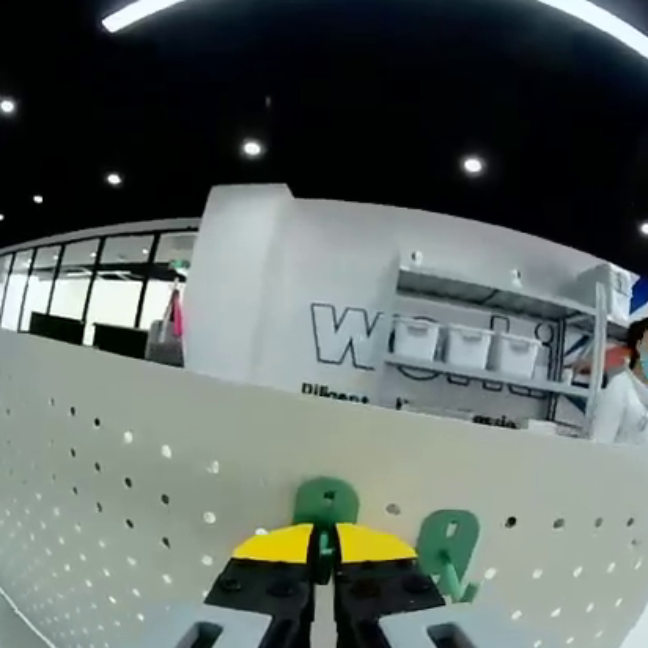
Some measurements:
Query: Width of the green hook please. (in centimetres) A rough figure will do. Format: JSON
Result: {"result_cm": 3}
Query: Along the viewing direction, how far away is the green hook (centimetres)? A rough figure will do. Format: JSON
Result: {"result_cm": 13}
